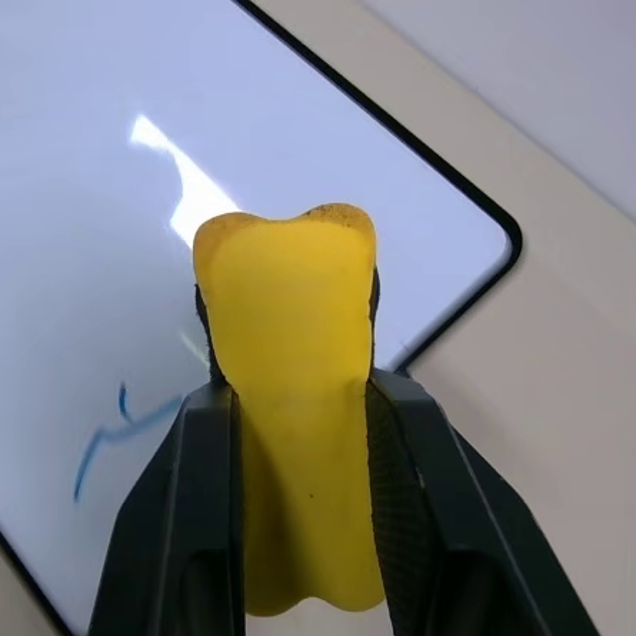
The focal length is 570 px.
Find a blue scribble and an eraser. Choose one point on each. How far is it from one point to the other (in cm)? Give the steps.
Blue scribble: at (109, 439), depth ≈ 20.2 cm
Eraser: at (293, 416), depth ≈ 9.2 cm
Offset across the image ≈ 6.1 cm
Depth offset = 20.2 - 9.2 = 11.0 cm
Straight-line distance = √(offset across the image² + depth offset²) = √(6.1² + 11.0²) = 12.6 cm
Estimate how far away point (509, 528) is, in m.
0.064
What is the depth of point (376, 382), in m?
0.093
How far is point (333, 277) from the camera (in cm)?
9.5
